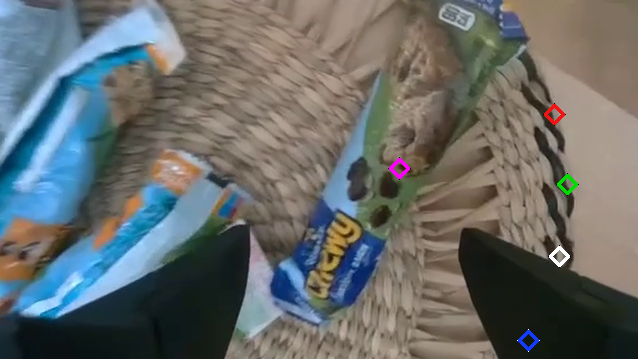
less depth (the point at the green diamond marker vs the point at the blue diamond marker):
The point at the blue diamond marker.
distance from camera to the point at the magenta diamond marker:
123 mm.
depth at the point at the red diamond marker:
141 mm.
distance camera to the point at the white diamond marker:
150 mm.
